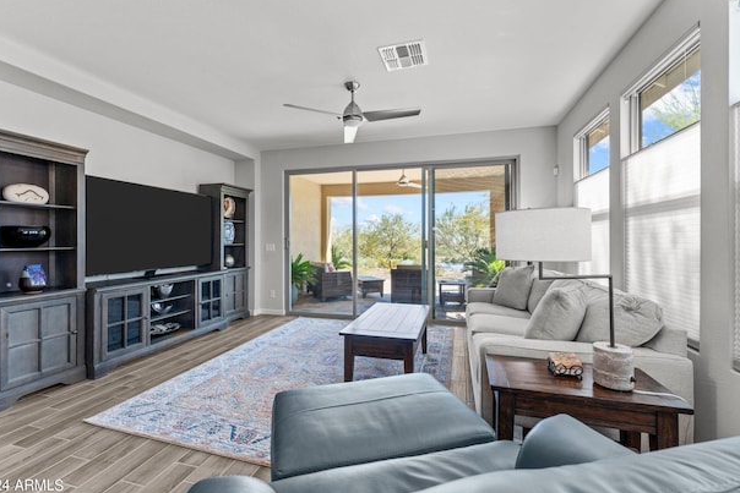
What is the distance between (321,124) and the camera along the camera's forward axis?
4403mm

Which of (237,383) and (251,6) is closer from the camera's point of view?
(251,6)

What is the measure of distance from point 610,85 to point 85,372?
5.01 meters

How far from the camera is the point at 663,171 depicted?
91.8 inches

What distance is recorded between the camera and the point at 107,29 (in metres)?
2.42

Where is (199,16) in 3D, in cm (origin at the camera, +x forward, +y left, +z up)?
(230, 111, 149)

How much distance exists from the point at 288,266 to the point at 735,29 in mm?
5132

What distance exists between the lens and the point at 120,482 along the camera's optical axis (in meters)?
1.70

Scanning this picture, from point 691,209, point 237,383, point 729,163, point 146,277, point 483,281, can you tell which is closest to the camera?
point 729,163

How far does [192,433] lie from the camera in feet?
6.96

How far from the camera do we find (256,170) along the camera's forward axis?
220 inches

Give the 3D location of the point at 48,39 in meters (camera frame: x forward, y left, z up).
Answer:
(2.51, 2.27, 1.46)

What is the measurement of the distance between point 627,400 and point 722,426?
0.85m

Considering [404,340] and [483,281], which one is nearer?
[404,340]

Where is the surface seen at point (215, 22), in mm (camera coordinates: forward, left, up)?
(2368, 1032, 1491)

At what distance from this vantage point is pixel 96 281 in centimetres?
343

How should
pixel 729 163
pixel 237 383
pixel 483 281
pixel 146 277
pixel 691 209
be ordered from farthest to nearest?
1. pixel 483 281
2. pixel 146 277
3. pixel 237 383
4. pixel 691 209
5. pixel 729 163

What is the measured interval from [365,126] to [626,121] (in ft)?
8.93

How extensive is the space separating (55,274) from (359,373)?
274 cm

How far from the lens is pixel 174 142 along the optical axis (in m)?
4.49

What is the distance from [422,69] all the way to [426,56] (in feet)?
0.70

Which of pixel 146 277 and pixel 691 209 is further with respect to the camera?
pixel 146 277

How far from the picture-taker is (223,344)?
3965 millimetres
